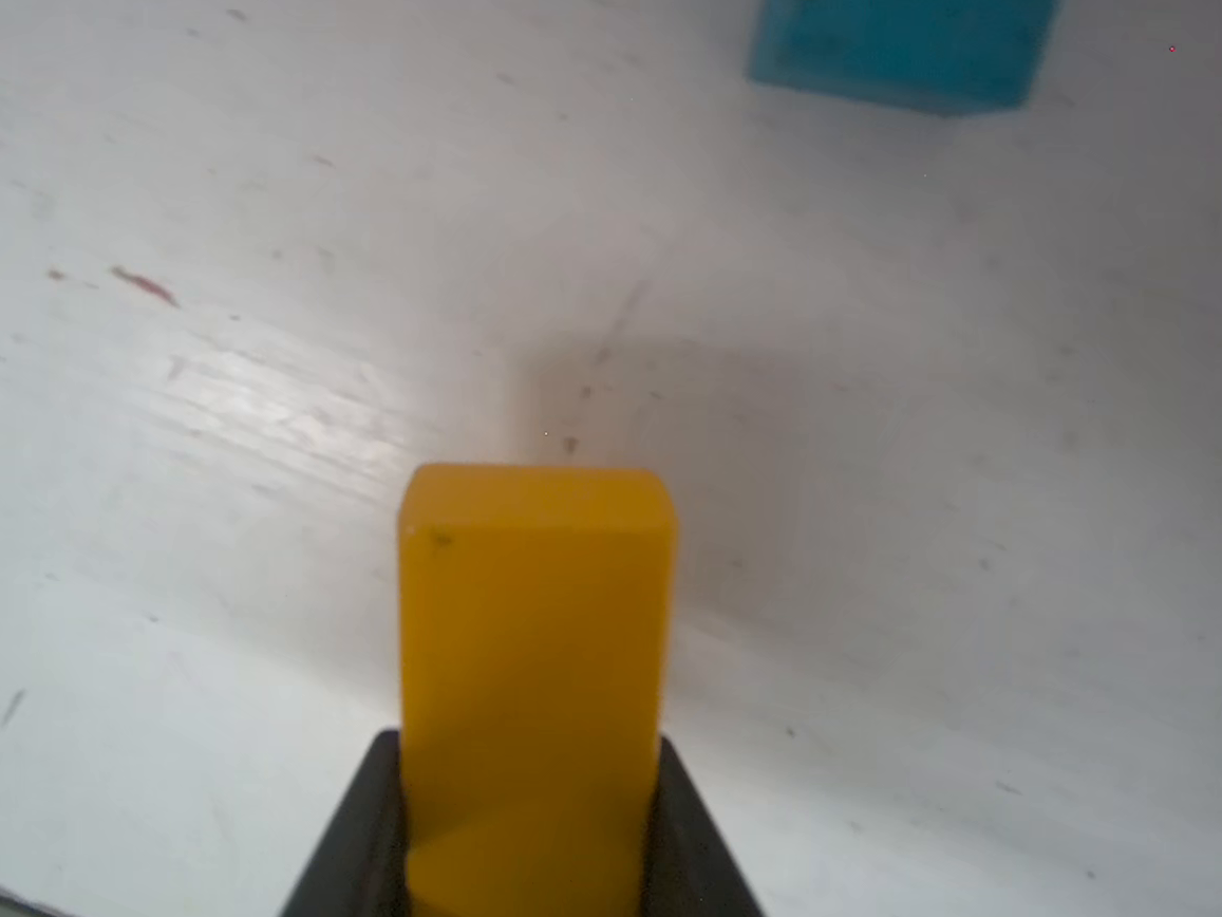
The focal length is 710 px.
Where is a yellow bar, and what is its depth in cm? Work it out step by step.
Pixel: (537, 555)
Opposite edges: (401, 735), (657, 735)
Span in pixels = 657 - 401 = 256 px
Actual span ~ 2.8 cm
Distance from the camera = focal length * actual span / span in pixels = 710 * 2.8 / 256 = 7.8 cm
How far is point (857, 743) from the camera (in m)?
0.115
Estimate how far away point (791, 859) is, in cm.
12.1
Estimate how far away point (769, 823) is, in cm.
12.0
